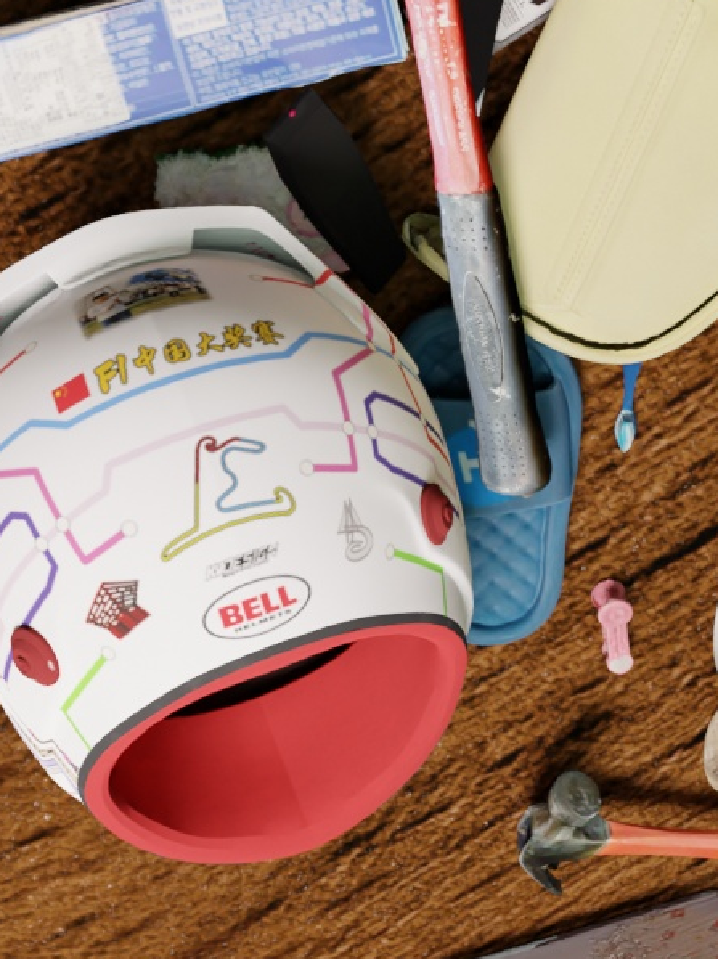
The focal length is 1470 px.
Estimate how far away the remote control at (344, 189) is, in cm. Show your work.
Edges: (288, 112), (393, 276)
Actual size across the view ≈ 9.3 cm
Apparent size = sqrt((393 - 288)^2 + (276 - 112)^2) = 195 px
Depth = focal length * actual size / apparent size = 1470 * 9.3 / 195 = 70.1 cm
